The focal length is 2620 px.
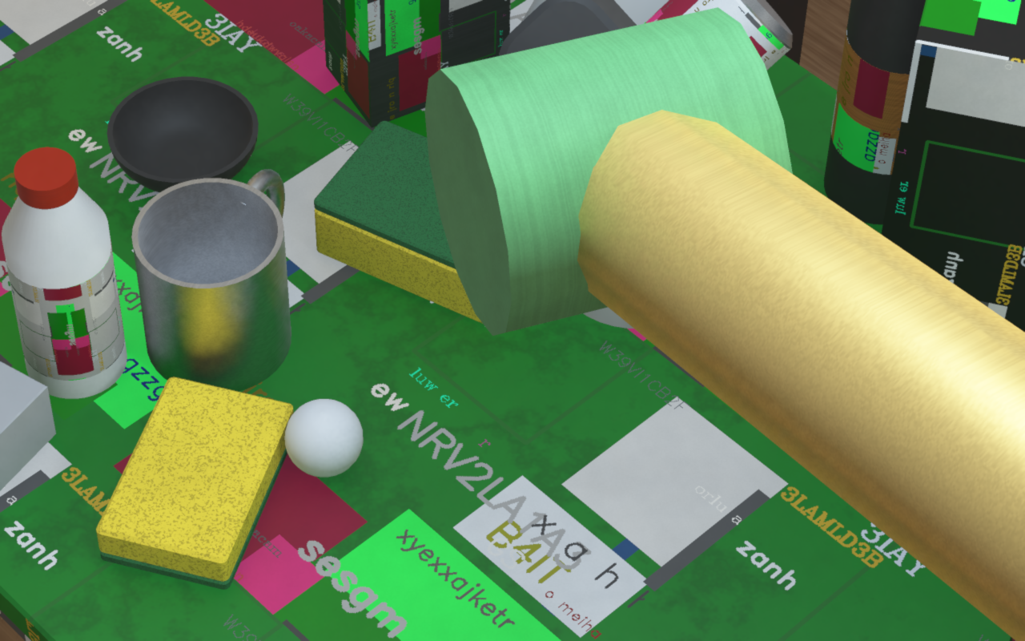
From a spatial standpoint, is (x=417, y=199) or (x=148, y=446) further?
(x=417, y=199)

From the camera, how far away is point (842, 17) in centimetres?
294.1

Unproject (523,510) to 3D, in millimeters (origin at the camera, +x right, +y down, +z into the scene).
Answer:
(5, 96, 1329)

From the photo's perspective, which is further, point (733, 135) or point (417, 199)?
point (417, 199)

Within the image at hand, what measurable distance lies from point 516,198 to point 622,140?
1.66 inches

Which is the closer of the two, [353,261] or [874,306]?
[874,306]

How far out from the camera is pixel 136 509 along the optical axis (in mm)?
1294

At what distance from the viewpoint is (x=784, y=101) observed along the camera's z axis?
1529 mm

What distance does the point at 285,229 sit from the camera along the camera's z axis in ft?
4.773

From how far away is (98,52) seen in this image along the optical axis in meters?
1.547

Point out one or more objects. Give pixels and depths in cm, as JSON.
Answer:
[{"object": "bottle", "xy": [62, 279], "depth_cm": 130.3}, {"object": "ball", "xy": [323, 437], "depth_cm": 131.2}]

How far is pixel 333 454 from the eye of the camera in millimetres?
1315

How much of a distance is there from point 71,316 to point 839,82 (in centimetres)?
43.2

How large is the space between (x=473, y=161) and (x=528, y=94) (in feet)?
0.099

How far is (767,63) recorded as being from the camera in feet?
3.850

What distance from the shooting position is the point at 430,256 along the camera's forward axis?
1.392 m

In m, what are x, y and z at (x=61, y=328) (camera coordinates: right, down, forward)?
(-0.229, 0.004, 1.330)

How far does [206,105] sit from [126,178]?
63 millimetres
